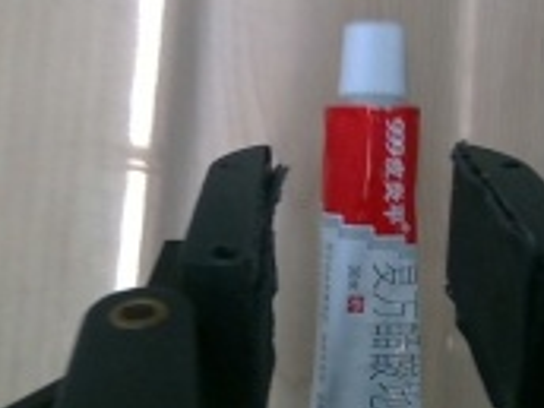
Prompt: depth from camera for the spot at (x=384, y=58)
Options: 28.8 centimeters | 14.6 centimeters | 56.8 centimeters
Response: 14.6 centimeters

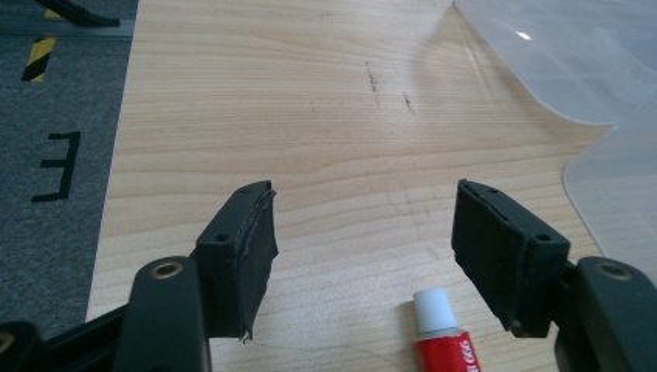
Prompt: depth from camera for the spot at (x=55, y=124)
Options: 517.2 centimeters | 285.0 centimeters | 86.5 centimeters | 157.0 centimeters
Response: 86.5 centimeters

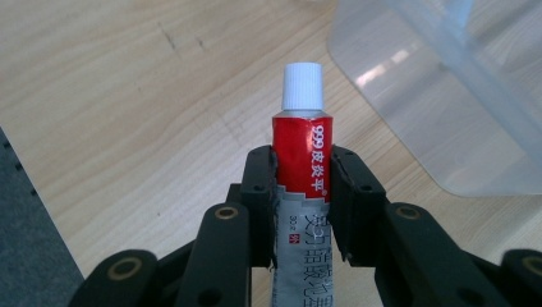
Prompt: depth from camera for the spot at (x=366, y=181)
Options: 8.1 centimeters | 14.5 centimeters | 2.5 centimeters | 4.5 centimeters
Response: 8.1 centimeters

